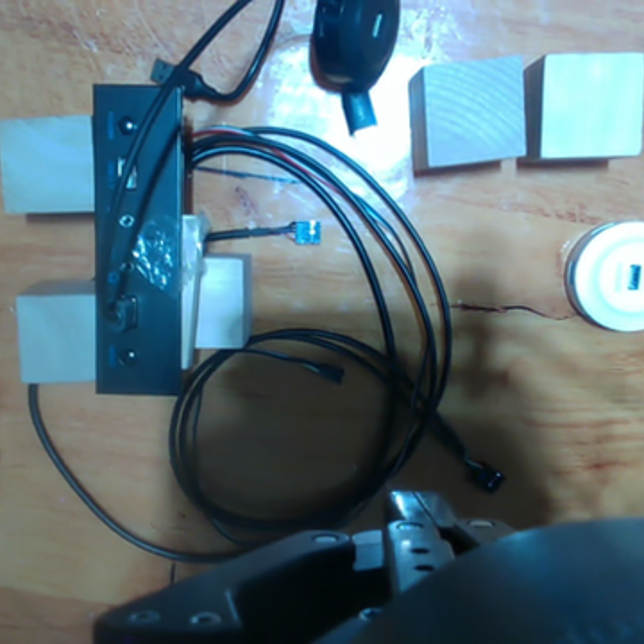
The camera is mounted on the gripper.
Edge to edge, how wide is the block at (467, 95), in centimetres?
Somewhere near 5.4 cm.
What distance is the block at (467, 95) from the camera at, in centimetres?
The depth is 40.0 cm.
